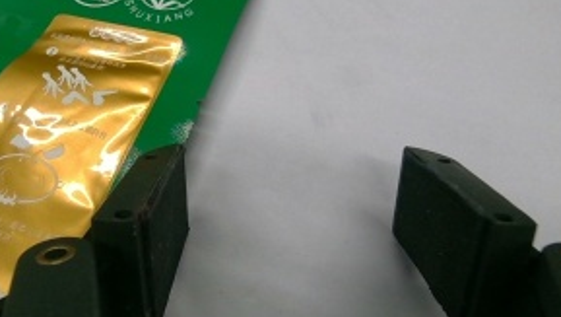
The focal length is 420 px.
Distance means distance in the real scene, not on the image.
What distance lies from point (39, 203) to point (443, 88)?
120mm

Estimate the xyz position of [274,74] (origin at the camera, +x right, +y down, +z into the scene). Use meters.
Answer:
(-0.002, -0.026, 0.133)

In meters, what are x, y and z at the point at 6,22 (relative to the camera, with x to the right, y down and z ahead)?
(-0.083, -0.041, 0.123)

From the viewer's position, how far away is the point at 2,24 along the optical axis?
0.402 feet

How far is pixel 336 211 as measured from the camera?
111 mm

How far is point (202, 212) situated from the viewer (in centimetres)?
10.8

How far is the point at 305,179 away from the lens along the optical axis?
11.5 cm

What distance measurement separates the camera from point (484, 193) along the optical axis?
7.4 centimetres

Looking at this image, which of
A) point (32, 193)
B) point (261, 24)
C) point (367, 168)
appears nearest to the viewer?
point (32, 193)

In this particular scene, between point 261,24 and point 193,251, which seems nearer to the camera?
point 193,251

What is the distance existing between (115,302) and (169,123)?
0.057 meters

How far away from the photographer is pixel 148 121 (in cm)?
10.9

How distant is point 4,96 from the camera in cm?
10.7

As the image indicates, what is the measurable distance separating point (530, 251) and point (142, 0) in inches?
4.79

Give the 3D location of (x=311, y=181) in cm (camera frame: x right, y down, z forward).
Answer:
(0.8, 0.6, 11.5)

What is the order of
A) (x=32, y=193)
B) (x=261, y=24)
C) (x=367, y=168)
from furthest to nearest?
(x=261, y=24), (x=367, y=168), (x=32, y=193)

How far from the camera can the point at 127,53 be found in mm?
120

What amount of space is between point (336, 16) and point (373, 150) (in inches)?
2.17

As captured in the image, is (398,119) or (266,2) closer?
(398,119)

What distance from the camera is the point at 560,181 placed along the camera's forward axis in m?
0.122

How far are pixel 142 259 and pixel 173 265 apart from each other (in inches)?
0.69

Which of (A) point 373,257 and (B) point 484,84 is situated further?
(B) point 484,84

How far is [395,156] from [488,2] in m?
0.081
